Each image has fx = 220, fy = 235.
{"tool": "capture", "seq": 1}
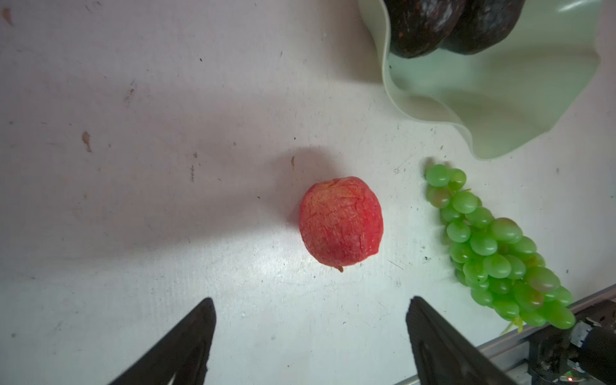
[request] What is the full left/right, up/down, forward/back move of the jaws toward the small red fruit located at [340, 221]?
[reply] Right: 0.7 inches, then up: 0.7 inches, then forward: 1.5 inches
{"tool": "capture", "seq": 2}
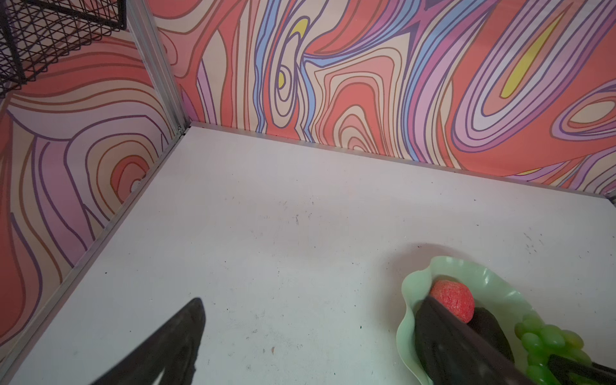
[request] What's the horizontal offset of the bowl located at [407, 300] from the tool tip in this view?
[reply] Right: 5.4 inches
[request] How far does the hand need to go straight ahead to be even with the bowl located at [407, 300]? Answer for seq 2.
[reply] 5.5 inches
